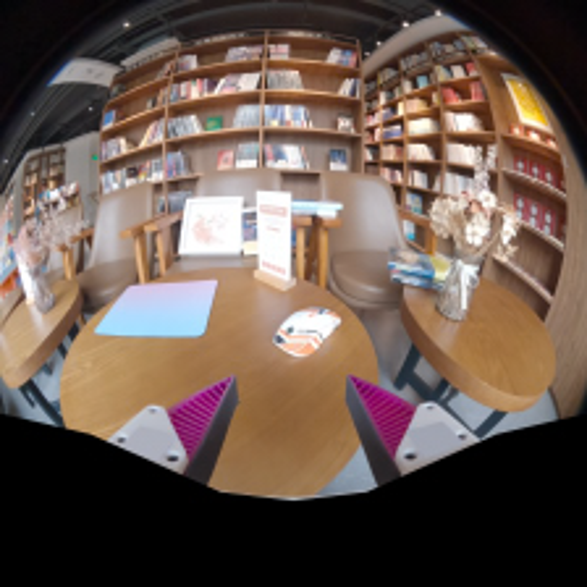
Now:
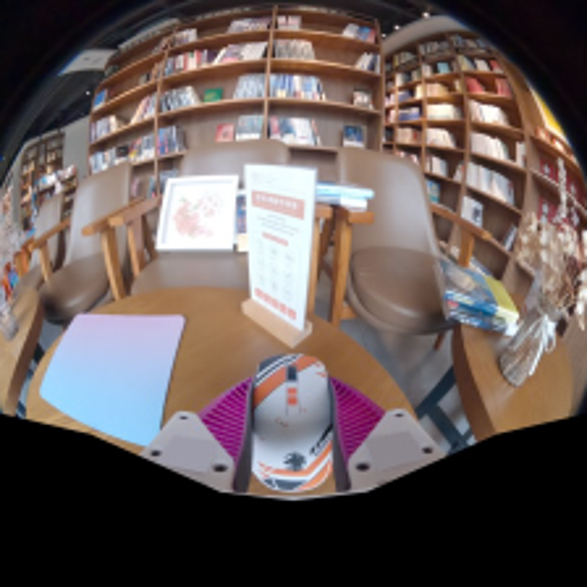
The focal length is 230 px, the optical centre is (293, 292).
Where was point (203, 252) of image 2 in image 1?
[216, 256]
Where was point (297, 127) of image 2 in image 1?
[288, 153]
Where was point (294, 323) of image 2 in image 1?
[285, 277]
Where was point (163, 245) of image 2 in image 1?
[185, 249]
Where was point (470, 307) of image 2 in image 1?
[410, 273]
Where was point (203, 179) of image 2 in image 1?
[215, 200]
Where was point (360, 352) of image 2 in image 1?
[325, 293]
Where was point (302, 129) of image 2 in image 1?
[293, 155]
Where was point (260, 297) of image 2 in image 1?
[265, 266]
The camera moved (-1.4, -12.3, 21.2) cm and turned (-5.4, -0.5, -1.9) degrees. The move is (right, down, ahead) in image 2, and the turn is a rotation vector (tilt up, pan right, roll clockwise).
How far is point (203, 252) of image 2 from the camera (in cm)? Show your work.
Match in image 1: (216, 256)
Lens distortion: too large to triangulate
Estimated depth ≈ 73.1 cm
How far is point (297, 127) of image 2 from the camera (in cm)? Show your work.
Match in image 1: (288, 153)
Lens distortion: too large to triangulate
Estimated depth ≈ 131.1 cm
